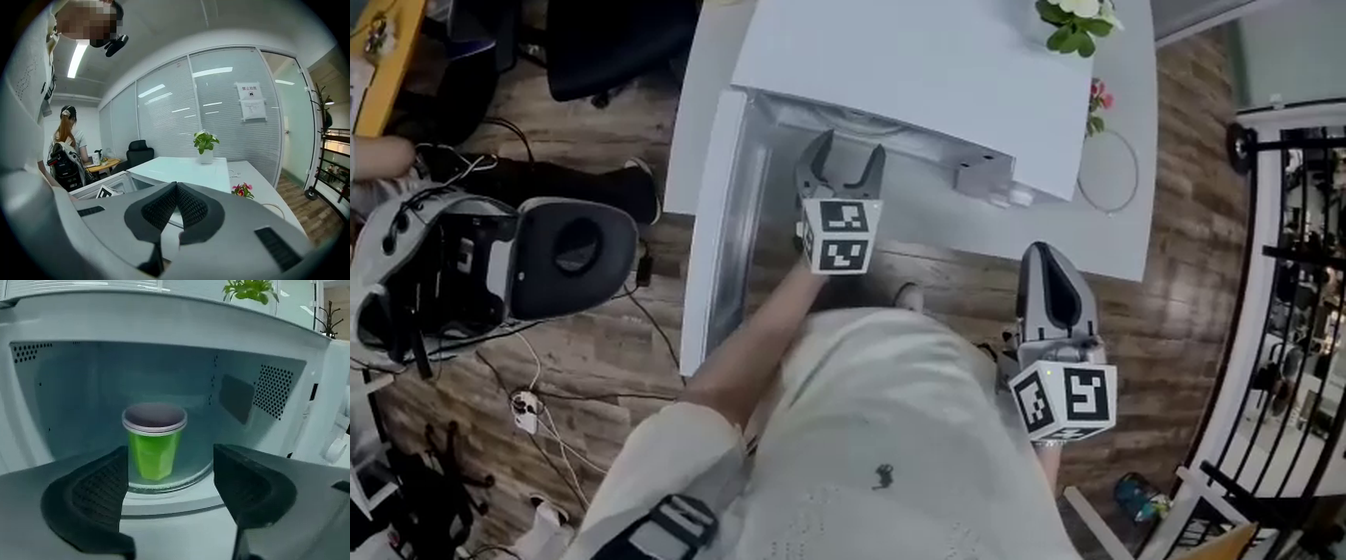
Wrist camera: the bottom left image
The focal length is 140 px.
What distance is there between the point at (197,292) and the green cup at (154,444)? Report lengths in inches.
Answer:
42.4 in
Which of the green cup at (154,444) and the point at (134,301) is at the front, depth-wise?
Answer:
The point at (134,301)
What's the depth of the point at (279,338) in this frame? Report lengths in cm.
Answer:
10.1 cm
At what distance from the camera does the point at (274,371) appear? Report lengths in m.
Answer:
0.170 m
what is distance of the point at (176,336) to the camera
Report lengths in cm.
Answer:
8.7 cm
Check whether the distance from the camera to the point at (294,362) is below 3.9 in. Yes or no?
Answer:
No
